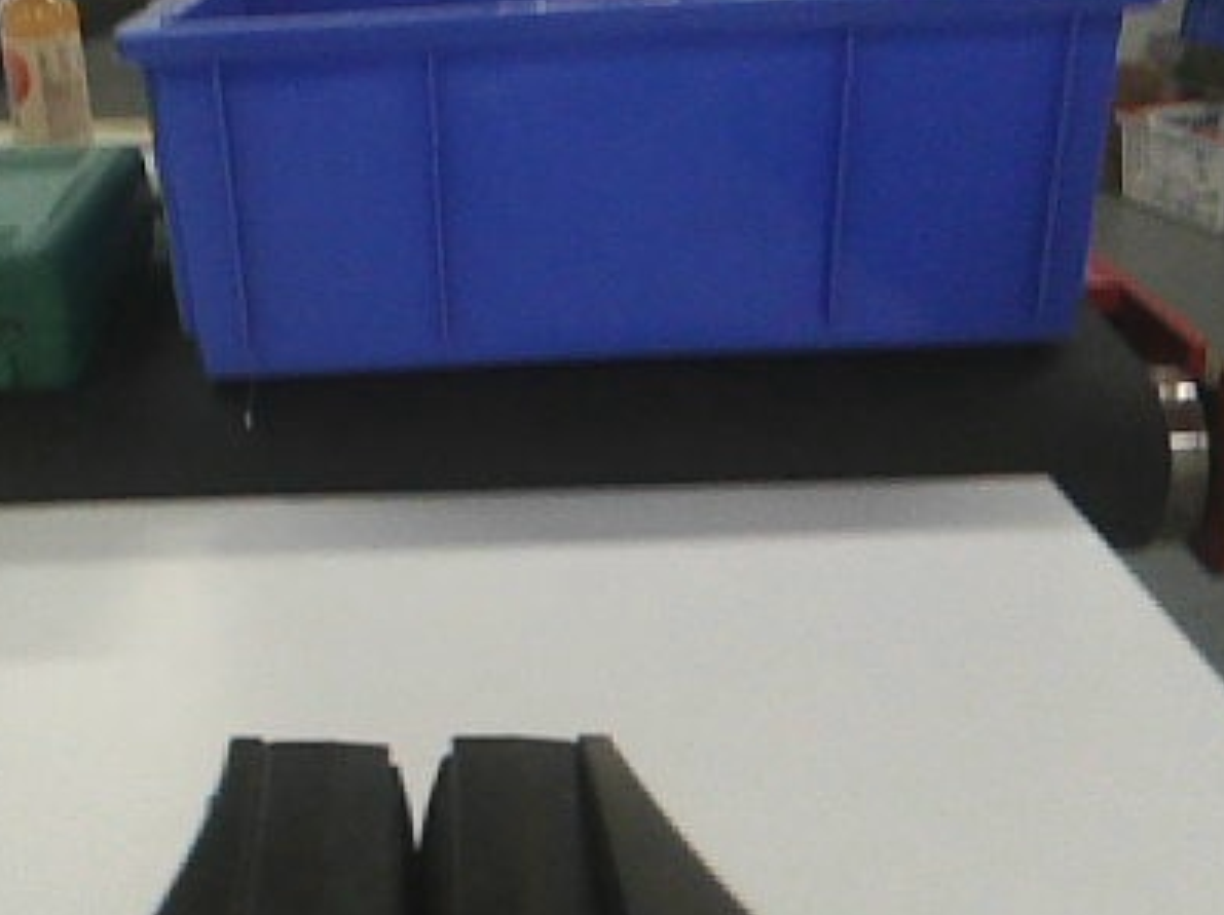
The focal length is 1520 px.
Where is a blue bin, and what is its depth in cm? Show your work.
Location: (636, 140)
Endpoints: (161, 171), (1106, 126)
Size in the image = sqrt((1106 - 161)^2 + (171 - 126)^2) = 946 px
Real size: about 44.3 cm
Depth = focal length * real size / size in the image = 1520 * 44.3 / 946 = 71.2 cm
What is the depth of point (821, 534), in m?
0.672
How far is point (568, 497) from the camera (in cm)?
72.0
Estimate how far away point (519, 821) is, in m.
0.104
